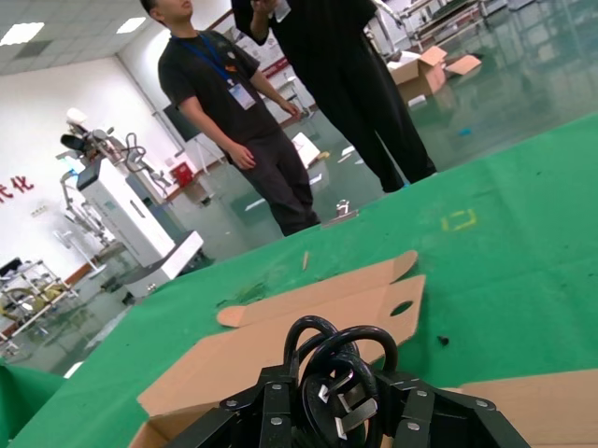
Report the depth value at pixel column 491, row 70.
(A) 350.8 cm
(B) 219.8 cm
A
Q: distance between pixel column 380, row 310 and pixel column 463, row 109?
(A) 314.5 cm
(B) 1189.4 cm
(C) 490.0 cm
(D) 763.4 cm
A
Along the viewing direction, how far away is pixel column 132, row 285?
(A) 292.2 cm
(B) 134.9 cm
A
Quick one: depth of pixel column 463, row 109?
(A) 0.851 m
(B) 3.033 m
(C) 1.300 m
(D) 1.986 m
B
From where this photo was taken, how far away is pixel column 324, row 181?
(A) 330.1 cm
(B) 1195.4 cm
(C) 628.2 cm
A
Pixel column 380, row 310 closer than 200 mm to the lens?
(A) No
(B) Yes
A
